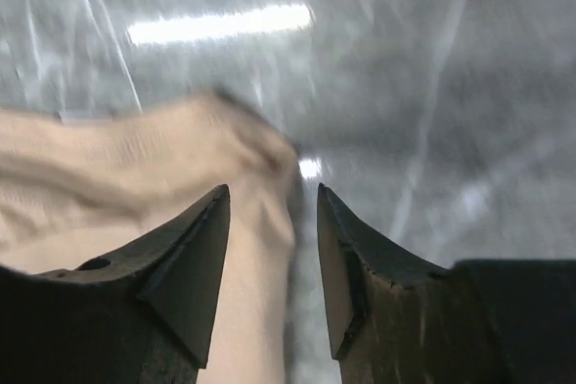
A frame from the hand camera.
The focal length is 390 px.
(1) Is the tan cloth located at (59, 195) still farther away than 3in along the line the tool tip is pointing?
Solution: No.
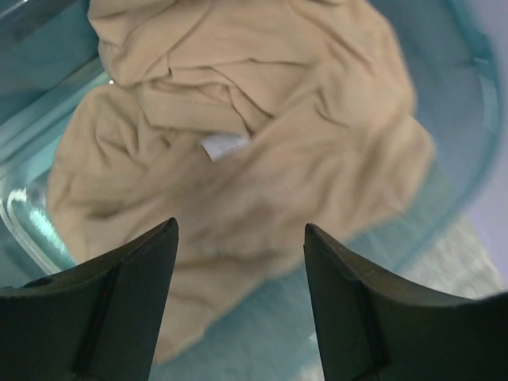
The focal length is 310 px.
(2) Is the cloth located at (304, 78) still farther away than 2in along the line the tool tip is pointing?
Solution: Yes.
